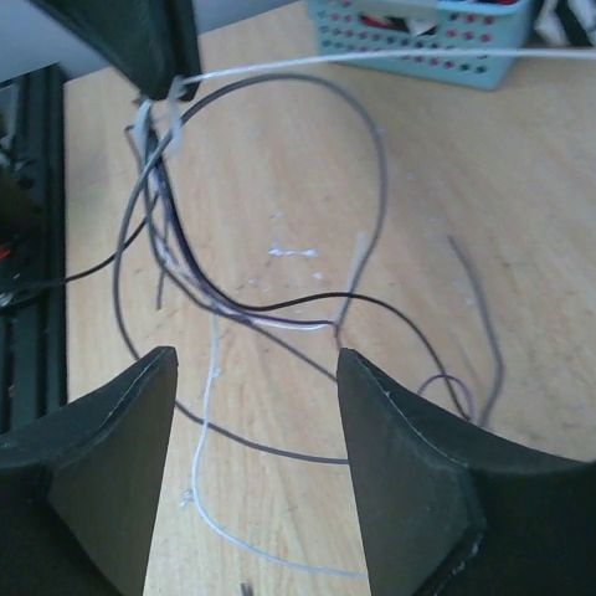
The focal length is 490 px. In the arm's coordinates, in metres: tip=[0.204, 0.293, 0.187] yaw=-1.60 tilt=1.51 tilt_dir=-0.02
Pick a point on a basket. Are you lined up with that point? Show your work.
Basket: at (460, 24)
Where the gripper would land if it went straight down: (327, 501)
Error right in the picture ≈ 0.149 m
Error up in the picture ≈ 0.359 m
Picture right, in the arm's axes = (cos(yaw), sin(yaw)) = (cos(-1.60), sin(-1.60)) = (-0.029, -1.000)
Picture up, in the arm's axes = (-sin(yaw), cos(yaw)) = (1.000, -0.029)
Move = error right × picture right + error up × picture up = 0.149 × (-0.029, -1.000) + 0.359 × (1.000, -0.029) = (0.355, -0.159) m
New position = tip + move = (0.204, 0.293) + (0.355, -0.159) = (0.559, 0.134) m
Distance to move = √(0.355² + (-0.159)²) = 0.389 m
Lined up (within 0.02 m)? 0.389 ≥ 0.02, so no
